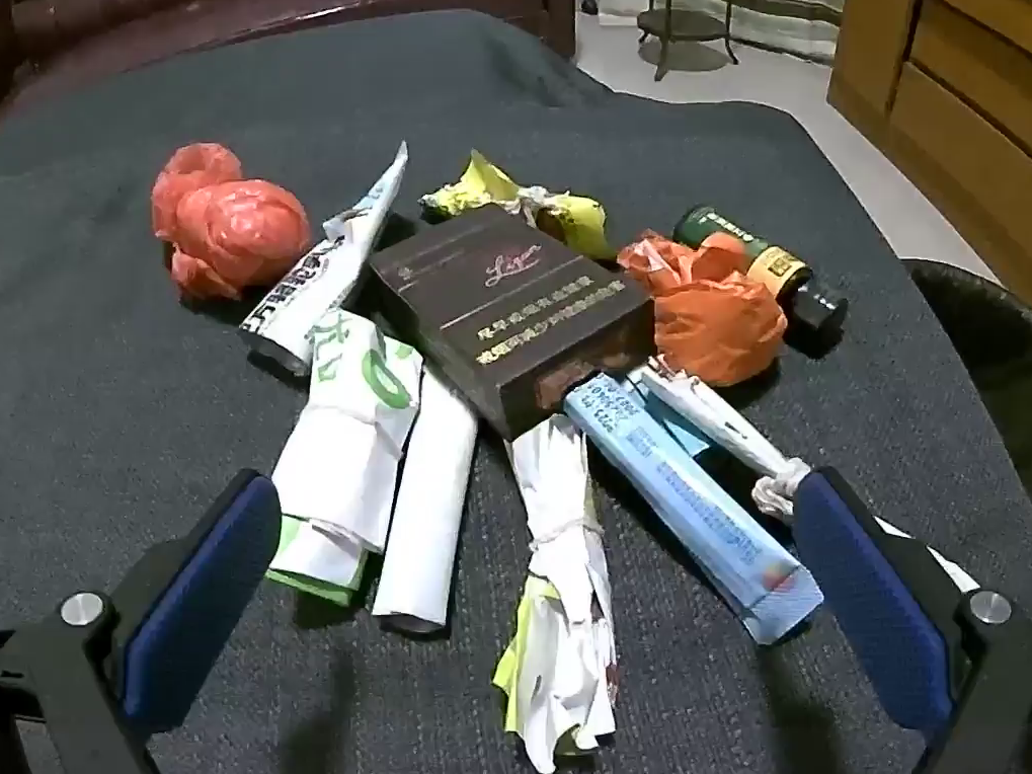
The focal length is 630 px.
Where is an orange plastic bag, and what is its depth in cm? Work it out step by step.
Location: (721, 326)
Edge pixels: (654, 326), (748, 279)
Size in the image = sqrt((748 - 654)^2 + (326 - 279)^2) = 105 px
True size: about 3.1 cm
Distance from the camera = focal length * true size / size in the image = 630 * 3.1 / 105 = 18.6 cm
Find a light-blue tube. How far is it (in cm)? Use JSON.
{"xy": [772, 592], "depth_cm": 12.7}
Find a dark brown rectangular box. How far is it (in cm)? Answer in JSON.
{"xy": [513, 312], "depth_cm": 17.4}
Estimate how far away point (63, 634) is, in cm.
5.2
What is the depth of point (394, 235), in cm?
24.8
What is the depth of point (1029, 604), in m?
0.12
